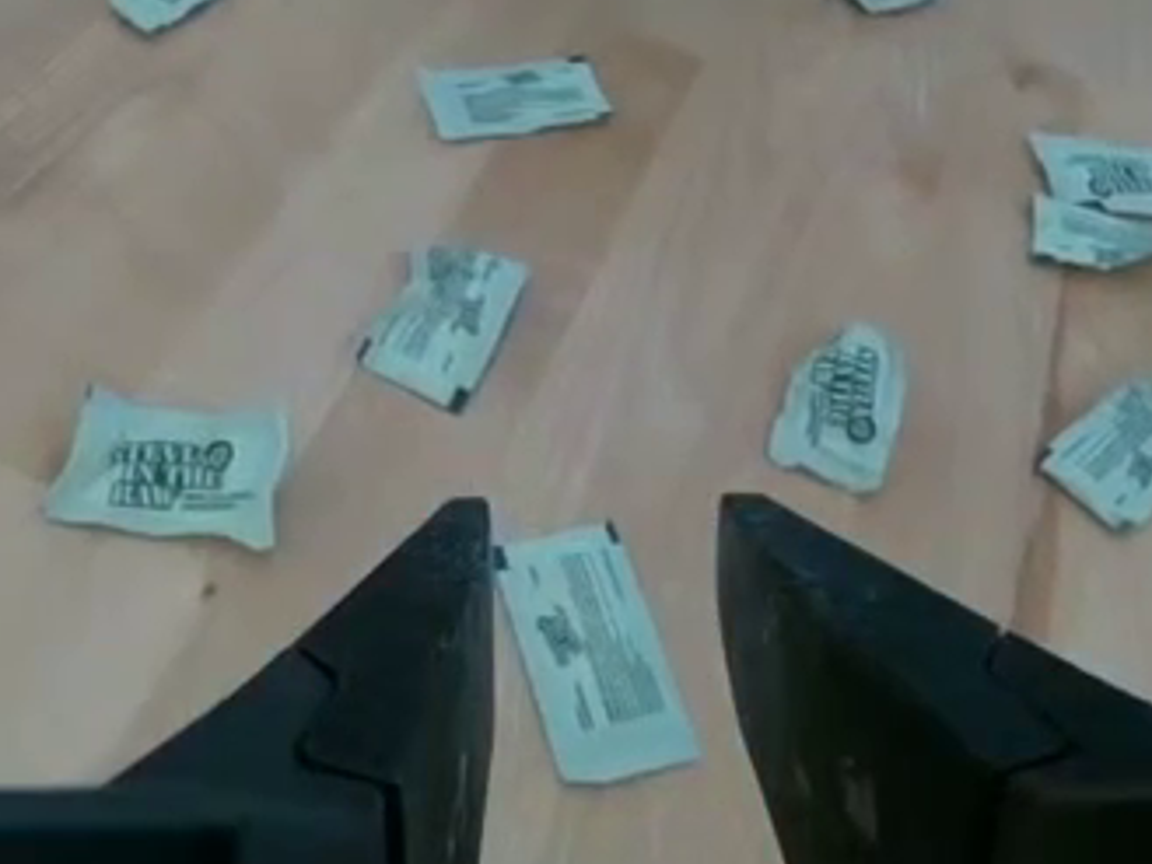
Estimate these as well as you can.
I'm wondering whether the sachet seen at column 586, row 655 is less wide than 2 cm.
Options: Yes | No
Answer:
No
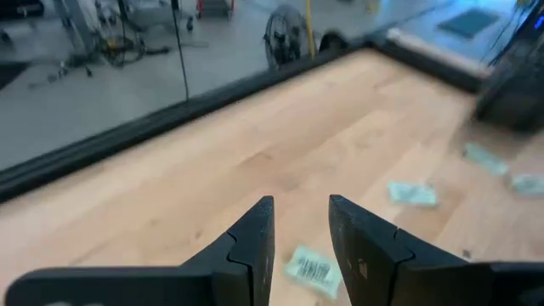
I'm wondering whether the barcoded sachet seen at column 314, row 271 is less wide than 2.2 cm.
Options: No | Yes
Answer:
No
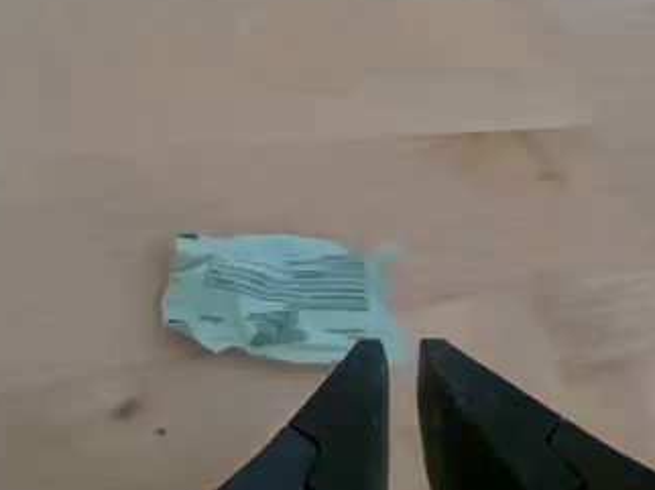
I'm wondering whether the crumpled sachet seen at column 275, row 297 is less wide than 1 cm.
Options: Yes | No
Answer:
No
